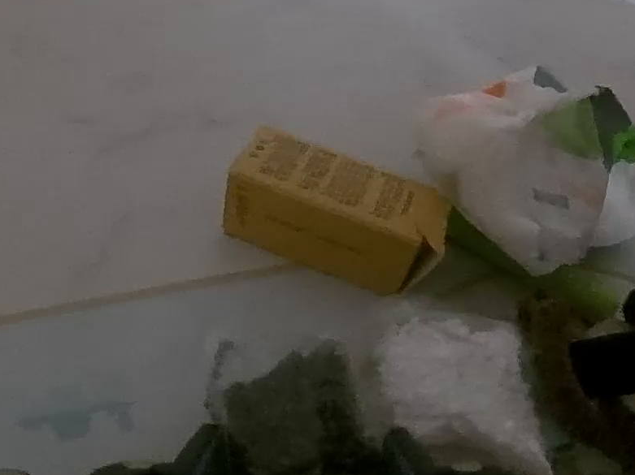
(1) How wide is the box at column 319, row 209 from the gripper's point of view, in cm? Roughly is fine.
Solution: About 4 cm across.
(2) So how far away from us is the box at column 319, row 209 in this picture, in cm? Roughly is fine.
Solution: It's roughly 21 cm from the lens.
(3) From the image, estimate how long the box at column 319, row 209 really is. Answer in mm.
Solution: About 80 mm.
